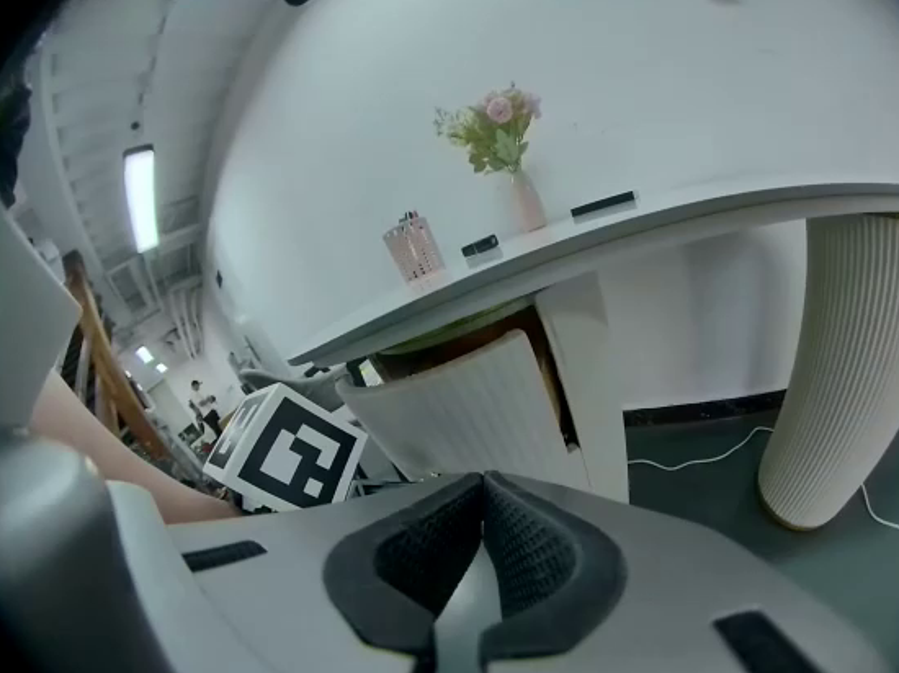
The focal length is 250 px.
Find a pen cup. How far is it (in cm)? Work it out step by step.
Pixel: (415, 245)
Opposite edges: (393, 256), (433, 236)
Apparent span = √((433 - 393)² + (256 - 236)²) = 45 px
Physical span ≈ 8.1 cm
Depth = focal length · physical span / apparent span = 250 · 8.1 / 45 = 45.0 cm
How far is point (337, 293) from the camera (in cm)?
119.3
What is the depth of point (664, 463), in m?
0.660
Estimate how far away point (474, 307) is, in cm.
16.1
